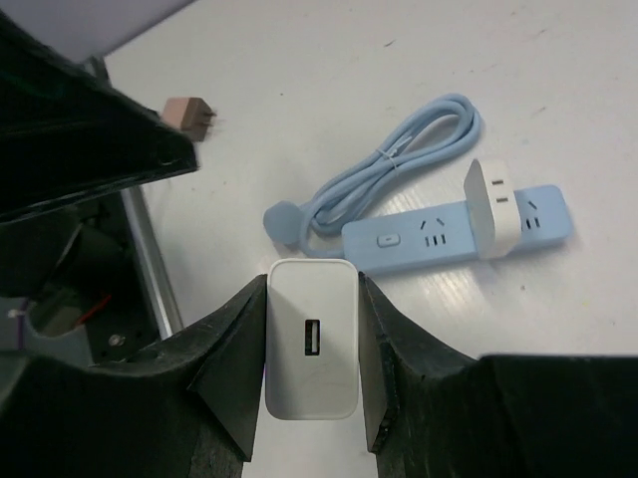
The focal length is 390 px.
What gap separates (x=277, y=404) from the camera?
129mm

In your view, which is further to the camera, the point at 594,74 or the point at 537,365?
the point at 594,74

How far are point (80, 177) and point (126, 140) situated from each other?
20mm

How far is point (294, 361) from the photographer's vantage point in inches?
5.18

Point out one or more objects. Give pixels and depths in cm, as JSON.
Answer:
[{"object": "small brown plug", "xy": [189, 115], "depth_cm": 41.3}, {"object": "blue power strip", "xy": [449, 231], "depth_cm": 30.9}, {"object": "white USB charger", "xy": [311, 344], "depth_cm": 13.4}, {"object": "white adapter", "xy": [491, 204], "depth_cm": 24.9}]

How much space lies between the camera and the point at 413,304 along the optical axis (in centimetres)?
32.5

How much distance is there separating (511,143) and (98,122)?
0.326 meters

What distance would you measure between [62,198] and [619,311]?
13.83 inches

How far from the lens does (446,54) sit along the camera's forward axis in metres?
0.390

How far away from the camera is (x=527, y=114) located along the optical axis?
0.351 m

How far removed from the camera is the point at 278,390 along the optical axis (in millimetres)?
130

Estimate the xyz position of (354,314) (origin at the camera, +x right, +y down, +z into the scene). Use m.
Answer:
(0.010, 0.027, 0.136)

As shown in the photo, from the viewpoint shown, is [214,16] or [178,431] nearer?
[178,431]

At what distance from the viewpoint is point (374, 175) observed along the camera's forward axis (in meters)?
0.338

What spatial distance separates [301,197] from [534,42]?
0.268 metres

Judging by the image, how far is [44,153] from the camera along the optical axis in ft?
0.413

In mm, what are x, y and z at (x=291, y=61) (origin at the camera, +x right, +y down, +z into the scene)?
(-39, -196, 434)

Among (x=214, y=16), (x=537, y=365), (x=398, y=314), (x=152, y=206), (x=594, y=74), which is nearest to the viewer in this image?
(x=537, y=365)
